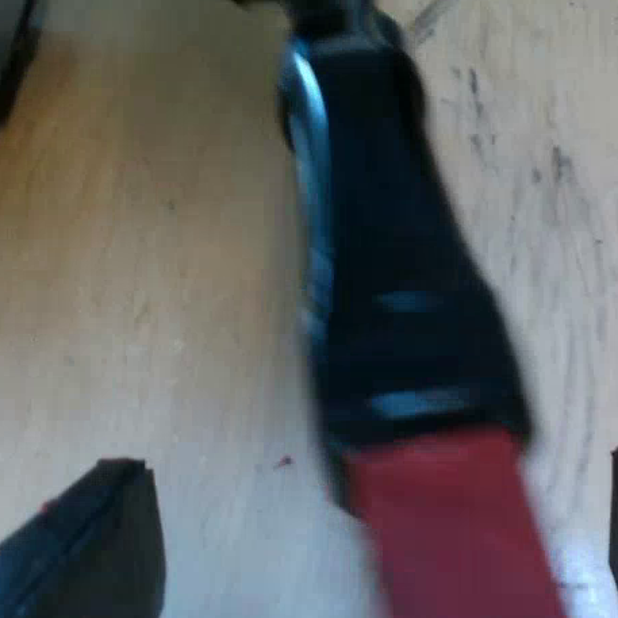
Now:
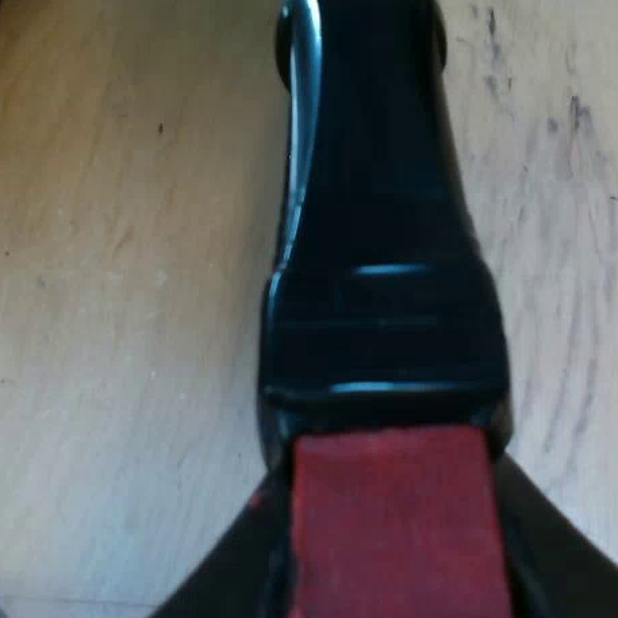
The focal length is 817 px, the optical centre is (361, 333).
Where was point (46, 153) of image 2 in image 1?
[66, 236]
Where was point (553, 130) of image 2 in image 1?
[537, 181]
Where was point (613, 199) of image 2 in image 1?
[598, 243]
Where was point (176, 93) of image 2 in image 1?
[183, 171]
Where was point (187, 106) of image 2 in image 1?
[194, 182]
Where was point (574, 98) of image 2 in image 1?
[555, 149]
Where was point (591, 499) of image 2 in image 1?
[596, 534]
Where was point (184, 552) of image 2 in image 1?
[213, 607]
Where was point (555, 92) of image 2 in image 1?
[536, 145]
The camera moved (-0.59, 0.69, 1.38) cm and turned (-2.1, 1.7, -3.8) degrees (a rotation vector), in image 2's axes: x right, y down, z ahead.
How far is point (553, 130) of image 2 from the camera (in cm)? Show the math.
Same point in image 1: (537, 181)
Lens distortion: small
Corrected for the turn = (537, 181) rotated by (2.1, -1.7, 3.8) degrees = (524, 162)
Disparity in y = 162 - 130 = 32 px
Pixels from centre = 162 - 333 = -171 px
Depth = (focal length · move down - pixels from centre · move ahead) / disparity = (817 · 0.69 - (-171) · 1.38) / 32 = (563.73 - (-235.98)) / 32 = 799.71 / 32 = 25.0 cm
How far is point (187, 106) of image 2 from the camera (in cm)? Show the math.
Same point in image 1: (194, 182)
Lens distortion: small
Corrected for the turn = (194, 182) rotated by (2.1, -1.7, 3.8) degrees = (179, 138)
Disparity in y = 138 - 106 = 32 px
Pixels from centre = 138 - 333 = -195 px
Depth = (focal length · move down - pixels from centre · move ahead) / disparity = (817 · 0.69 - (-195) · 1.38) / 32 = (563.73 - (-269.1)) / 32 = 832.83 / 32 = 26.0 cm
